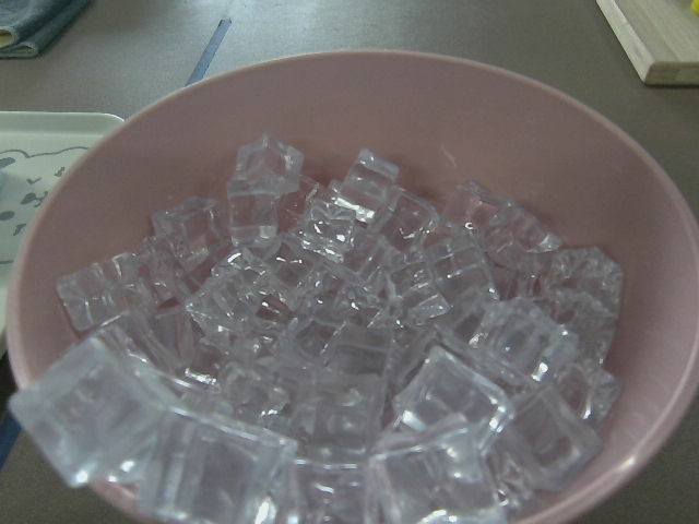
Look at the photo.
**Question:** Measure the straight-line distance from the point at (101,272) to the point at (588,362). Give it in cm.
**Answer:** 16.1 centimeters

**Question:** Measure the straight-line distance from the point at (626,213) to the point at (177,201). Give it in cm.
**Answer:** 17.2 centimeters

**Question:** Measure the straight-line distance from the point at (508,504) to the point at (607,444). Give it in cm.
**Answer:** 2.9 centimeters

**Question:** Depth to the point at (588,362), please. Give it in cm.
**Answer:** 15.2 centimeters

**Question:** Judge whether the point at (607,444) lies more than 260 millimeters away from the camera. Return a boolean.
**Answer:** False

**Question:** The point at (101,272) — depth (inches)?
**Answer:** 6.9 inches

